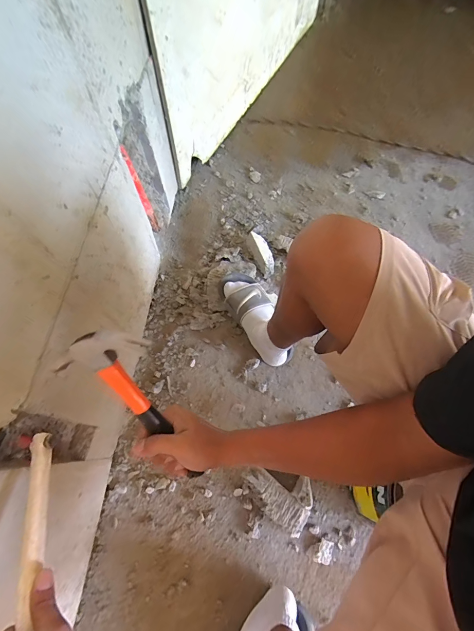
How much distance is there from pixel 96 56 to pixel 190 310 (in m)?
0.518

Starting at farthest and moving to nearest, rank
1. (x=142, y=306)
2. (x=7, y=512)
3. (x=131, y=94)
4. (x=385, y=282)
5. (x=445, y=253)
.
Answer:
(x=445, y=253) → (x=142, y=306) → (x=131, y=94) → (x=7, y=512) → (x=385, y=282)

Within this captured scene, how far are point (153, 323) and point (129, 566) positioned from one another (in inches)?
20.12

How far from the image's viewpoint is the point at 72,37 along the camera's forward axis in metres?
0.386

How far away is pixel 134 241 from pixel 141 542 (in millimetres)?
617

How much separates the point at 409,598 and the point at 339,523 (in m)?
0.342

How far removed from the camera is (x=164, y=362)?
0.756 meters

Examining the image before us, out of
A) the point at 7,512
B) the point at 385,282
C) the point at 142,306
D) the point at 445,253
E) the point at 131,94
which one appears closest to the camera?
the point at 385,282

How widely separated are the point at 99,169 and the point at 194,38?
0.449m

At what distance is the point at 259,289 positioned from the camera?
0.762m

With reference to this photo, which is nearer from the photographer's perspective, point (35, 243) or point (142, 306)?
point (35, 243)

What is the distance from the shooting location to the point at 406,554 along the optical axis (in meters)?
0.350

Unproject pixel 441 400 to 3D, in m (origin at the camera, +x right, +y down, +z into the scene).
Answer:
(0.190, 0.079, 0.284)

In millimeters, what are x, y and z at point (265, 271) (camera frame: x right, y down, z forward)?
(79, -123, 846)

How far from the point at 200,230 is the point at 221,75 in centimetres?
42.0

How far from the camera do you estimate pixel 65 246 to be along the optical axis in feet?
1.369

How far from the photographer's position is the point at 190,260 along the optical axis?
866 millimetres

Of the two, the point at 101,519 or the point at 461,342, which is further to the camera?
the point at 101,519

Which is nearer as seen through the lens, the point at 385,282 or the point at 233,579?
the point at 385,282

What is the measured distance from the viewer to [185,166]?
35.64 inches

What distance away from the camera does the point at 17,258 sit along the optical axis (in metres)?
0.339

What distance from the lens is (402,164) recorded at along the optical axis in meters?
1.024

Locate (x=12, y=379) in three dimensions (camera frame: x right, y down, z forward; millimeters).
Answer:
(-256, 73, 348)
